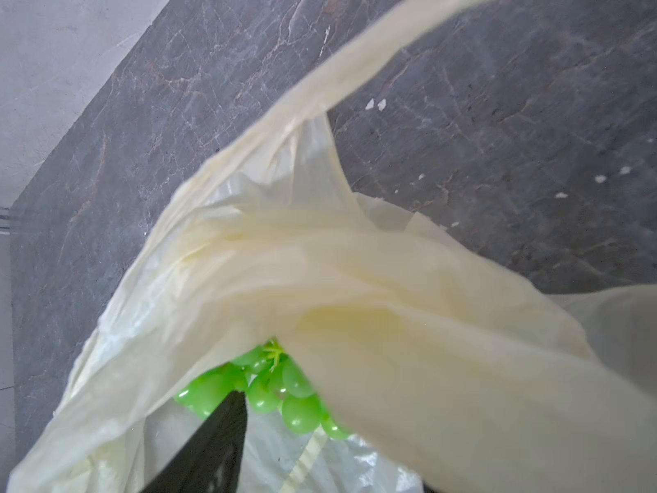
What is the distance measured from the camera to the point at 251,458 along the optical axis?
0.609ft

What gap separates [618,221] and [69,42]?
0.477 m

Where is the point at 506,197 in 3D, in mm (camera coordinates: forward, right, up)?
(125, 81, 21)

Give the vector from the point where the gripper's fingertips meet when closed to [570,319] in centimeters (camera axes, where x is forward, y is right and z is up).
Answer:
(1.5, 9.7, 2.4)

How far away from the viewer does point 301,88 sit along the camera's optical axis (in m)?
0.184

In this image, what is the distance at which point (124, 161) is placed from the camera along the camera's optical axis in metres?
0.292

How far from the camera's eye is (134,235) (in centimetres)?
27.4

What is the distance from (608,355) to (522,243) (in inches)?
1.88

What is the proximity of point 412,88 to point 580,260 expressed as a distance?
0.109m

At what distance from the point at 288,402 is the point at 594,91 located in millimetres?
179

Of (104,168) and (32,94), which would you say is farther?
(32,94)

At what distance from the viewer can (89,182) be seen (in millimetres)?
329

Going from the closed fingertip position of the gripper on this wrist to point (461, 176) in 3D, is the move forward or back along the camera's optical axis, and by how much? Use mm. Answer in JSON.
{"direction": "forward", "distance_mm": 40}

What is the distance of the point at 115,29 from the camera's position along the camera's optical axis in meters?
0.297

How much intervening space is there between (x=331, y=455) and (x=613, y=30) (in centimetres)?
22.9

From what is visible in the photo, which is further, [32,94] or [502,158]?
[32,94]

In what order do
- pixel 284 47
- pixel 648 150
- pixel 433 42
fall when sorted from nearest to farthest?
pixel 648 150 < pixel 433 42 < pixel 284 47

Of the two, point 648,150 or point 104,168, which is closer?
point 648,150

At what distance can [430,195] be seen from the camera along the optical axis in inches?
5.55

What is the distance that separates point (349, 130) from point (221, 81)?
13.0cm

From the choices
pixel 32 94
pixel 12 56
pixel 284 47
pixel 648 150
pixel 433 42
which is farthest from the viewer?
pixel 32 94

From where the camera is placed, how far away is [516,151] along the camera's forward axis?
124 millimetres

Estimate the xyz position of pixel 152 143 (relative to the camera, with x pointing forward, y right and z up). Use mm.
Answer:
(268, -170, 94)

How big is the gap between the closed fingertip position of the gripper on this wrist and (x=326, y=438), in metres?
0.085

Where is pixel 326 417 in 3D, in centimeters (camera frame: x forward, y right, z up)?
(12.5, -0.1, -7.3)

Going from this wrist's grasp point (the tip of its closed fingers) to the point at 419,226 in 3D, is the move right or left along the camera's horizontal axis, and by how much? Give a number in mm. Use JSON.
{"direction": "right", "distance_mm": 47}

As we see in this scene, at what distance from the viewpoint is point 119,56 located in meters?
0.317
